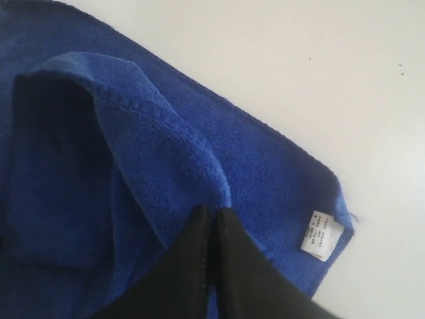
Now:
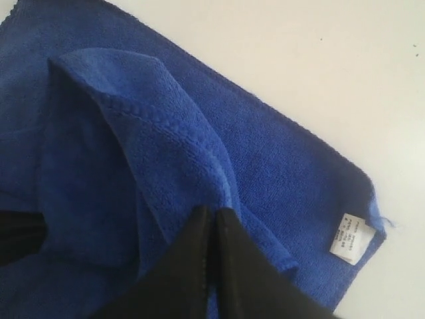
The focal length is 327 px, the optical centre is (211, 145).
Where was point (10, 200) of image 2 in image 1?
out of view
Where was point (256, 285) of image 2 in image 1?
on the gripper
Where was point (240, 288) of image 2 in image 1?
on the gripper
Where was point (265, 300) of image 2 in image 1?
on the gripper
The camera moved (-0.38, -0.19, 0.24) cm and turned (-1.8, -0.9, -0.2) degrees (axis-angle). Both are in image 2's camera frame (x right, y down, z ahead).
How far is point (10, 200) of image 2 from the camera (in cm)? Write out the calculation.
Match in image 1: out of view, so can't triangulate
Depth: about 18.9 cm
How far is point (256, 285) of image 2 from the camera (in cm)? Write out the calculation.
Match in image 1: it moves with the camera, so can't triangulate
Depth: about 7.1 cm
